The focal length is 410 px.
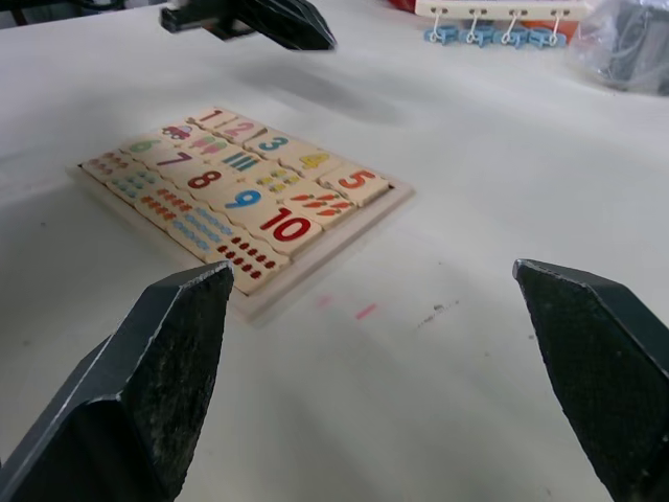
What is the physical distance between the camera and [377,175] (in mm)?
255

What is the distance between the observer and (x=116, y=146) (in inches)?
11.93

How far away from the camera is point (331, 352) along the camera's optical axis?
162 mm

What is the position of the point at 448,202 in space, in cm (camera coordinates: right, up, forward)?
(6.6, 2.5, 23.4)

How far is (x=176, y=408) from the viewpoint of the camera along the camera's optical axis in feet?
0.229

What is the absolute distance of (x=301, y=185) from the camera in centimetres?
24.7

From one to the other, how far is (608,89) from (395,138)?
203mm

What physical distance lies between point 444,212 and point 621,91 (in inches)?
9.31

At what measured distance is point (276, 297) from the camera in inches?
7.27

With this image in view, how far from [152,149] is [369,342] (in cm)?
22.0

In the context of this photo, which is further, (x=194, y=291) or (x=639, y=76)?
(x=639, y=76)

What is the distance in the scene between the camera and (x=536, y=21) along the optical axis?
42.1 centimetres

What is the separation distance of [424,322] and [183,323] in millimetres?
119

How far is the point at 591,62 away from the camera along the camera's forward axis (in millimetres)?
335

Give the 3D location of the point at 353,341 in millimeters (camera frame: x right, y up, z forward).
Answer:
(8, -39, 166)

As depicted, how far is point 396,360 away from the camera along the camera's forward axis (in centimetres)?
15.9

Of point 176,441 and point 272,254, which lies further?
point 272,254

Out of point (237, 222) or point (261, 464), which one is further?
point (237, 222)

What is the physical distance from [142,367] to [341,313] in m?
0.121

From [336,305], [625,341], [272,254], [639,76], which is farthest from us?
[639,76]

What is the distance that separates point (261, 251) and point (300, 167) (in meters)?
0.081

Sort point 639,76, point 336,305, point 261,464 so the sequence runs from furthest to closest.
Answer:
point 639,76 → point 336,305 → point 261,464

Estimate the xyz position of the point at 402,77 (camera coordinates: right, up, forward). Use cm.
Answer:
(6.5, 15.7, 37.8)
